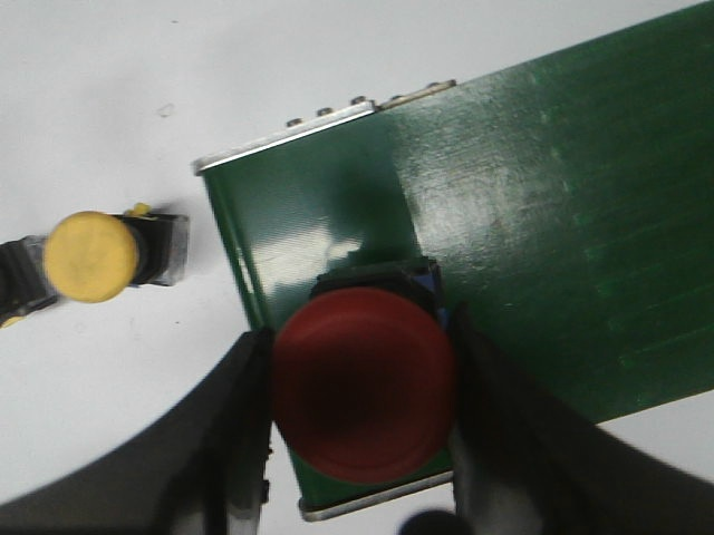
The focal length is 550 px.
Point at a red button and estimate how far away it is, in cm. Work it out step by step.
Pixel: (365, 368)
Opposite edges: (363, 288), (363, 483)
Size in the image = 483 − 288 = 195 px
Actual size ≈ 4.0 cm
Depth = focal length × actual size / size in the image = 550 × 4.0 / 195 = 11.3 cm
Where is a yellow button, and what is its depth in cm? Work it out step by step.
Pixel: (90, 250)
Opposite edges: (58, 289), (123, 224)
Size in the image = √((123 − 58)² + (289 − 224)²) = 92 px
Actual size ≈ 3.8 cm
Depth = focal length × actual size / size in the image = 550 × 3.8 / 92 = 22.7 cm
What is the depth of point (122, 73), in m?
0.30
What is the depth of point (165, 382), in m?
0.30
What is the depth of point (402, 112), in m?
0.22
